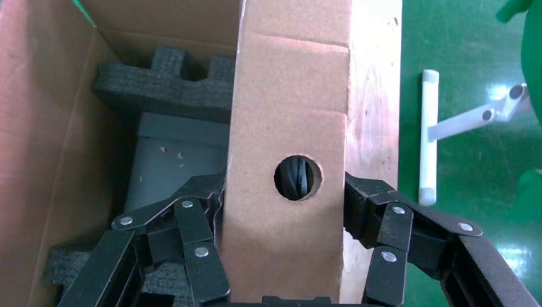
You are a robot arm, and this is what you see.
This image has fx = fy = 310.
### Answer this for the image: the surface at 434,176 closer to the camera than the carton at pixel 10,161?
No

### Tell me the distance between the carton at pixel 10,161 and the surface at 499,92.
Close to 160.1 cm.

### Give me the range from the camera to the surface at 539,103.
Close to 68.5 cm.

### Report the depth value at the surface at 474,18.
The camera is 132.3 cm from the surface at 474,18.

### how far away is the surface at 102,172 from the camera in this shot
Roughly 47.1 cm.

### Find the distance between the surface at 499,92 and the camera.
130.9 cm from the camera.

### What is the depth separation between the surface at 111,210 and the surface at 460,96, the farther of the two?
The surface at 460,96 is 78.6 cm farther back.

